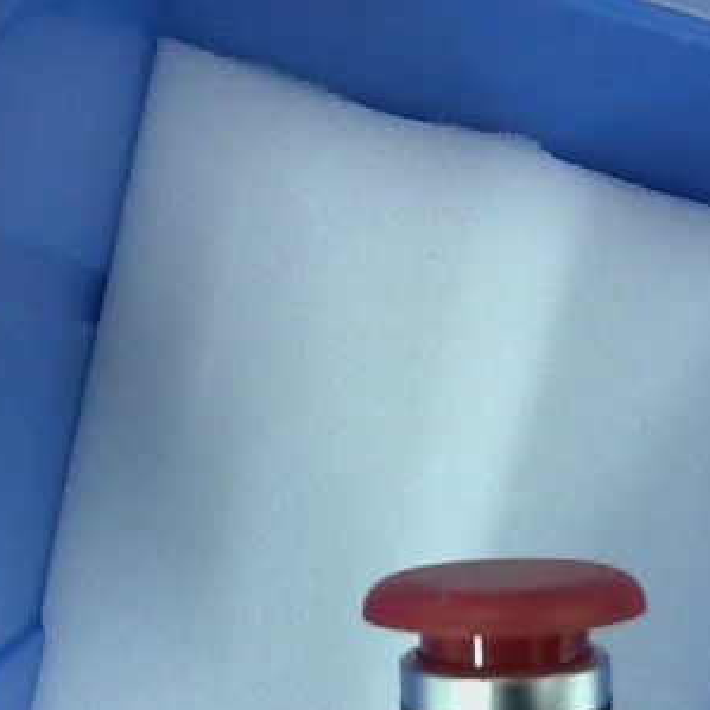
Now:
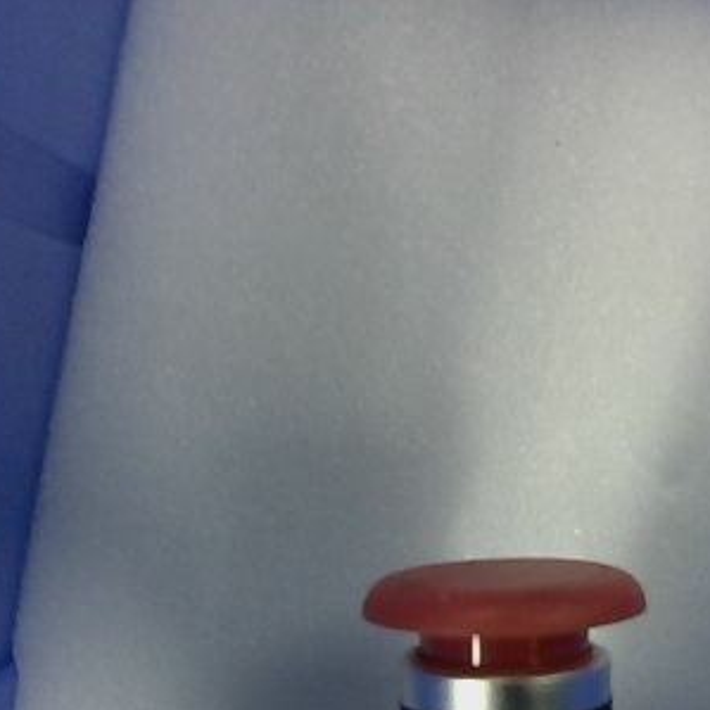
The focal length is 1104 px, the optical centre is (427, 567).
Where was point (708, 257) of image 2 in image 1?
[539, 337]
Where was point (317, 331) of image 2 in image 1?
[264, 386]
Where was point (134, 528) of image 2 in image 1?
[131, 526]
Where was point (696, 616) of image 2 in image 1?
hidden
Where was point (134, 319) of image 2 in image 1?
[133, 377]
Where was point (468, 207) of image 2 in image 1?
[372, 301]
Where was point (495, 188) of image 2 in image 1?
[390, 288]
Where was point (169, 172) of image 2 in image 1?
[160, 274]
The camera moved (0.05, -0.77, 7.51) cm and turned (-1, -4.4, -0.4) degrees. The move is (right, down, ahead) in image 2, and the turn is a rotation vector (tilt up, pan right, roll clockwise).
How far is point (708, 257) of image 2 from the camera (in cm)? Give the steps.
Same point in image 1: (539, 337)
Lens distortion: small
With the camera's turn undone = (539, 337) rotated by (1, 4.4, 0.4) degrees = (628, 315)
Shift in x = 628 − 708 = -80 px
Pixels from centre = 628 − 427 = 201 px
Depth = (focal length × move right − pixels from centre × move ahead) / shift = (1104 × 0.05 − 201 × 7.51) / (-80) = (55.2 − 1509.51) / (-80) = -1454.31 / (-80) = 18.2 cm
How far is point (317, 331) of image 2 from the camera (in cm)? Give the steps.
Same point in image 1: (264, 386)
Lens distortion: small
With the camera's turn undone = (264, 386) rotated by (1, 4.4, 0.4) degrees = (351, 367)
Shift in y = 367 − 331 = 36 px
Pixels from centre = 367 − 567 = -200 px
Depth = (focal length × move down − pixels from centre × move ahead) / shift = (1104 × (-0.77) − (-200) × 7.51) / 36 = (-850.08 − (-1502)) / 36 = 651.92 / 36 = 18.1 cm
